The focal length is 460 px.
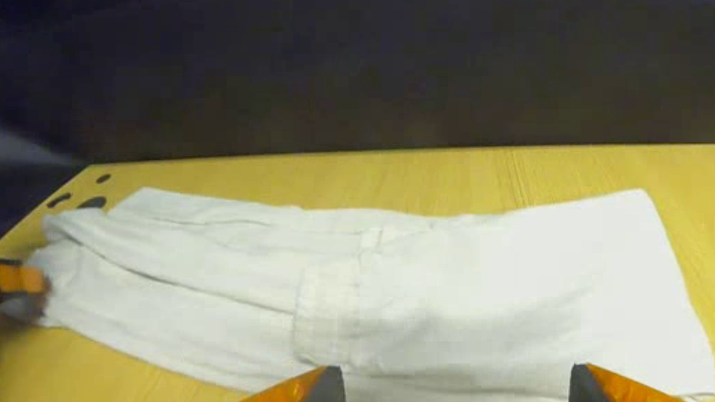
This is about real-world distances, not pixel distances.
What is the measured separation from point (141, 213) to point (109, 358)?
236 mm

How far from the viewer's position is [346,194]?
1.587ft

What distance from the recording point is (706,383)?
0.179m

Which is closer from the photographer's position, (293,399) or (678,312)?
(293,399)

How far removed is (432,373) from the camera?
238 millimetres

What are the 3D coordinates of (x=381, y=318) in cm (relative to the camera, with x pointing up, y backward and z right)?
(-8.5, -27.4, 1.3)

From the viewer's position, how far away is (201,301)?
13.95 inches

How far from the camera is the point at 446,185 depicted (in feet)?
1.538

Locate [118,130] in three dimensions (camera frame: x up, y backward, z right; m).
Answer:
(0.114, -0.597, -0.370)

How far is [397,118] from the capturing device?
508 mm

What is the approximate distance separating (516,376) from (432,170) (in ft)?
1.046

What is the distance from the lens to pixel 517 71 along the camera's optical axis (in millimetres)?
432

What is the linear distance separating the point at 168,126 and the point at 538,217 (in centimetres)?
49.9

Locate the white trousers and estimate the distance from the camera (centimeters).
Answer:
(421, 307), 27.6 centimeters

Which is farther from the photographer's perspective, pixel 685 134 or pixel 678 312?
pixel 685 134

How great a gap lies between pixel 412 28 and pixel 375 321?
32.1cm

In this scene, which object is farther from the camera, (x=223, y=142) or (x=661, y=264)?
(x=223, y=142)

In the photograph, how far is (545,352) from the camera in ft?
0.730
